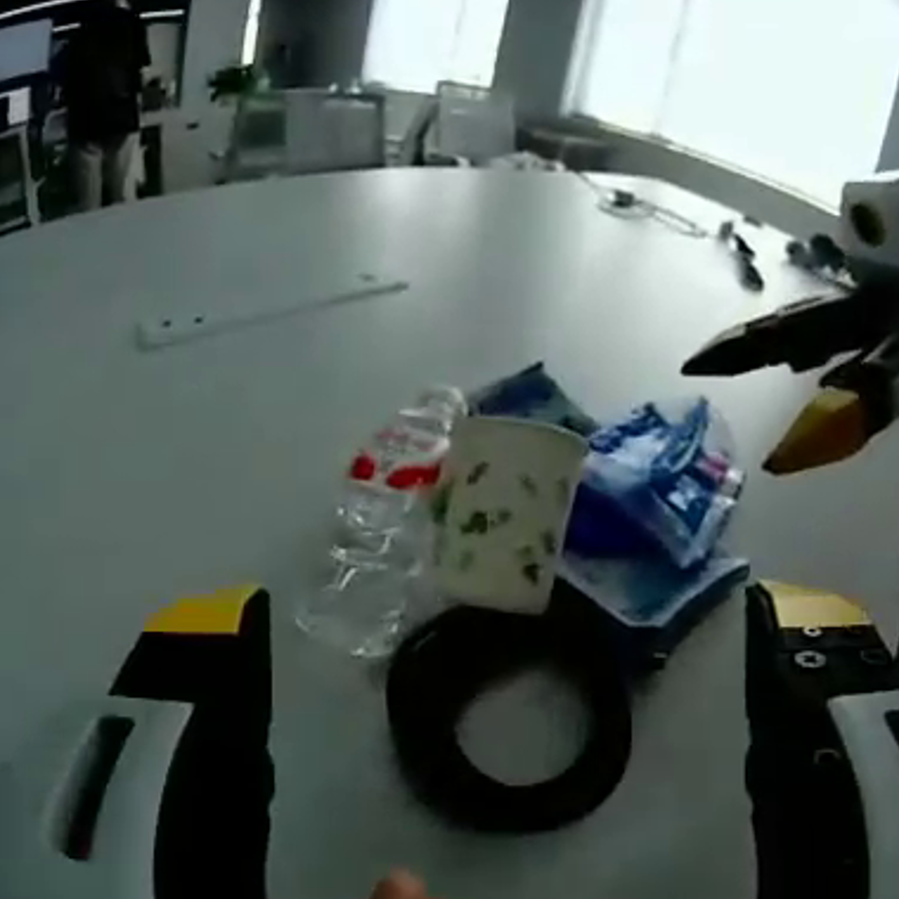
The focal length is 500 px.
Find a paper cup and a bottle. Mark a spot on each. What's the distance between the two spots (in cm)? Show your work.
Paper cup: pixel (512, 471), depth ≈ 20.9 cm
Bottle: pixel (356, 613), depth ≈ 22.0 cm
Difference across the image ≈ 10.7 cm
Depth difference = 22.0 - 20.9 = 1.1 cm
Total distance = sqrt(difference across the image^2 + depth difference^2) = sqrt(10.7^2 + 1.1^2) = 10.8 cm
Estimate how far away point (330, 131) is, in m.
1.805
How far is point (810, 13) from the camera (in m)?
1.445
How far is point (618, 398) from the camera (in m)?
0.425
